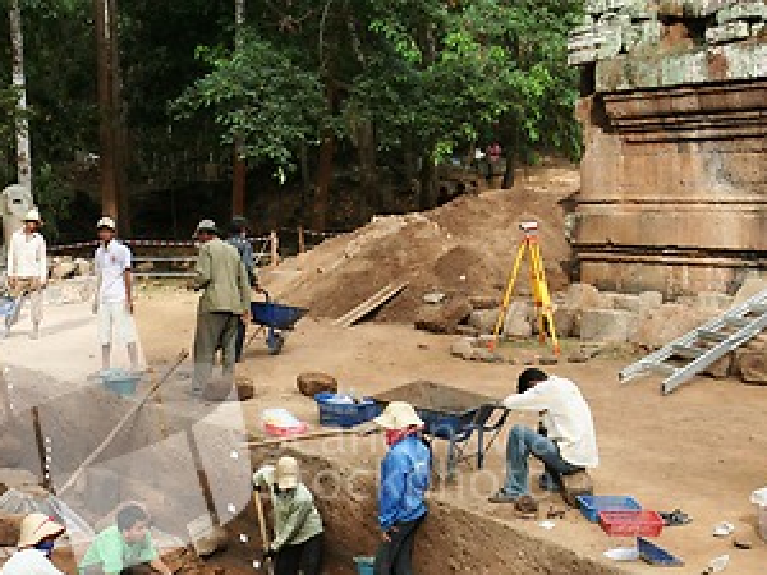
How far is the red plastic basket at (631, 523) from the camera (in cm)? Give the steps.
Edges: (598, 523), (663, 523)
Physical span ≈ 36.1 cm
Span in the image = 663 - 598 = 65 px
Focal length ≈ 1140 px
Depth = focal length * physical span / span in the image = 1140 * 36.1 / 65 = 633.1 cm
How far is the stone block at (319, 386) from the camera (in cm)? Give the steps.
Edges: (296, 386), (337, 381)
Physical span ≈ 35.5 cm
Span in the image = sqrt((337 - 296)^2 + (386 - 381)^2) = 41 px
Depth = focal length * physical span / span in the image = 1140 * 35.5 / 41 = 987.1 cm
